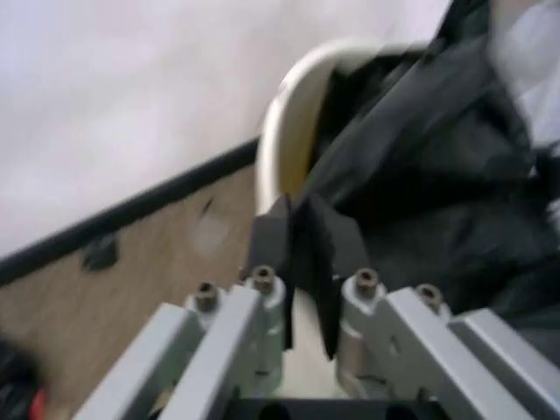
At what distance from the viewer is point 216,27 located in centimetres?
38.2

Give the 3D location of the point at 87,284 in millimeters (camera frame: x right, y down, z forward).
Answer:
(-337, 94, 496)

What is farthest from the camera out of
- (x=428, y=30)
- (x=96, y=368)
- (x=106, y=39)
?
(x=428, y=30)

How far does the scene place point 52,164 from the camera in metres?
0.39

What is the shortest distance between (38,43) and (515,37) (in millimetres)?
931

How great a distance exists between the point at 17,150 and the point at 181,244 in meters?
0.26

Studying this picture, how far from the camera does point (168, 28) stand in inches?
13.83

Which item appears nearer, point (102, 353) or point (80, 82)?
point (80, 82)

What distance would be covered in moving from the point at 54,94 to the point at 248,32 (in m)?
0.26

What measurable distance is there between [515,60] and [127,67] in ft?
2.75

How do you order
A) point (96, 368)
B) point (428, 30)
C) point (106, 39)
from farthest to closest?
point (428, 30) → point (96, 368) → point (106, 39)

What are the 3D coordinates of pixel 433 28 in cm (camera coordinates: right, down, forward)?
(35.5, -31.8, 64.3)

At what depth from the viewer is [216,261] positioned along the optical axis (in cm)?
53.2

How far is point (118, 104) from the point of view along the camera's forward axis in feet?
1.25

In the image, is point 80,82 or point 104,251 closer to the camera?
point 80,82

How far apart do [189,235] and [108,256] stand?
0.14 metres

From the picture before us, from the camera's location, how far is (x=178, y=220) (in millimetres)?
555

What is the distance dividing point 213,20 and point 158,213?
0.998ft

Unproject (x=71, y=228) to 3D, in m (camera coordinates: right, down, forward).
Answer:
(-0.355, 0.020, 0.481)

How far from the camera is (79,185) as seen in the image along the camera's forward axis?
0.44 metres

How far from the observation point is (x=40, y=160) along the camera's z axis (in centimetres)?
37.9

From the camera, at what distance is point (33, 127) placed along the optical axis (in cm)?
34.7
